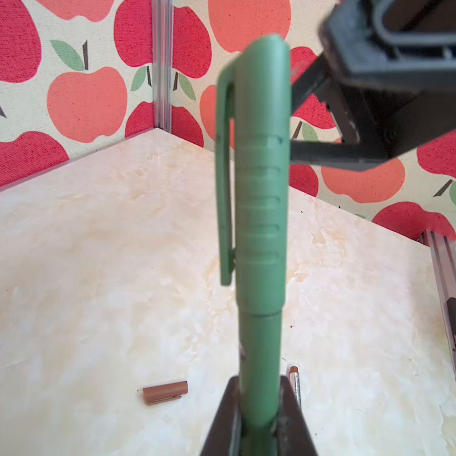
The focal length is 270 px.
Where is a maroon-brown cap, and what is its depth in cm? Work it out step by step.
Pixel: (164, 393)
Opposite edges: (143, 397), (187, 389)
Size in the image = sqrt((187 - 143)^2 + (397 - 389)^2) = 45 px
Actual size: about 4.1 cm
Distance from the camera = focal length * actual size / size in the image = 270 * 4.1 / 45 = 24.6 cm
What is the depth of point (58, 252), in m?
0.365
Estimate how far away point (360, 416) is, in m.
0.300
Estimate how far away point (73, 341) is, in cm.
28.8
